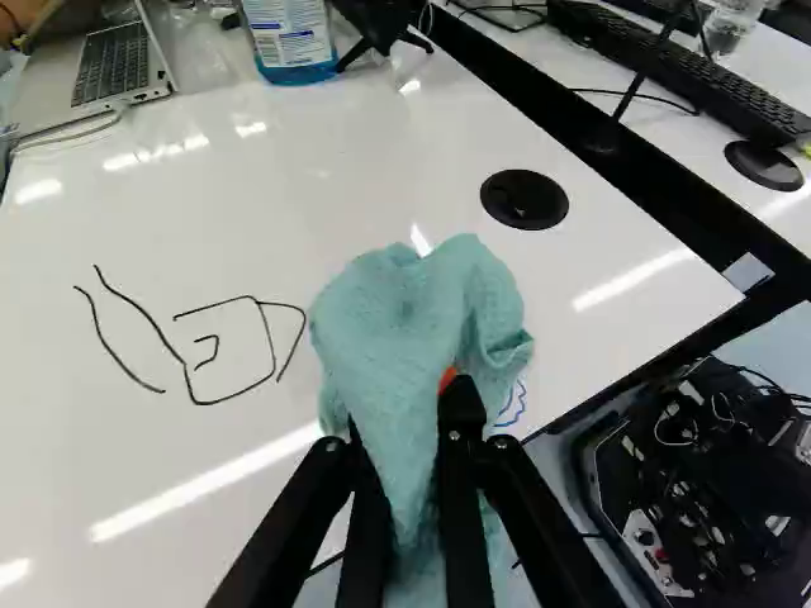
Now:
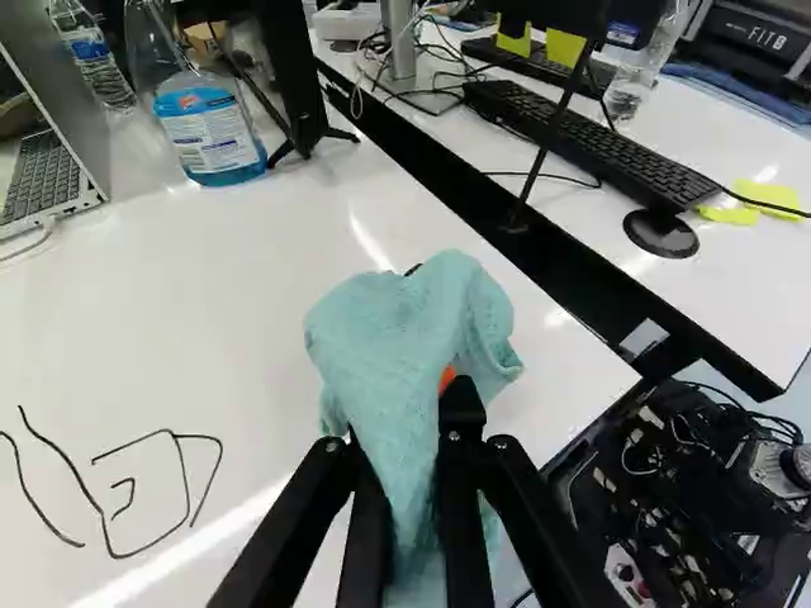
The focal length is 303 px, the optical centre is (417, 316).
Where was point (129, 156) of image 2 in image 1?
[195, 55]
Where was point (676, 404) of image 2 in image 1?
[717, 383]
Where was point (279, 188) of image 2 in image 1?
[351, 92]
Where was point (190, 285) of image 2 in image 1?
[265, 172]
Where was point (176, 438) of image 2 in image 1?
[260, 305]
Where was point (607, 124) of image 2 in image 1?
[706, 56]
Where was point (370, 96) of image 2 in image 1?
[443, 11]
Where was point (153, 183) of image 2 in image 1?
[221, 79]
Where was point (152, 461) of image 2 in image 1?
[236, 322]
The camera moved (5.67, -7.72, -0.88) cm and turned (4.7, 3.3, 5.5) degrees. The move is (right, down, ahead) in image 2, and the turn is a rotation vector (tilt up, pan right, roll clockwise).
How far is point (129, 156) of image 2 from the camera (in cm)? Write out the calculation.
Same point in image 1: (195, 55)
Lens distortion: too large to triangulate
Estimated depth: about 48.1 cm
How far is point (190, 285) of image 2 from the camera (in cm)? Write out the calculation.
Same point in image 1: (265, 172)
Lens distortion: small
Corrected for the turn = (265, 172) rotated by (-4.7, -3.3, -5.5) degrees = (236, 213)
Disparity in y = 213 - 285 = -72 px
Pixels from centre = 213 - 316 = -103 px
Depth = (focal length * move down - pixels from centre * move ahead) / disparity = (303 * (-7.72) - (-103) * (-0.88)) / (-72) = (-2339.16 - 90.64) / (-72) = -2429.8 / (-72) = 33.7 cm
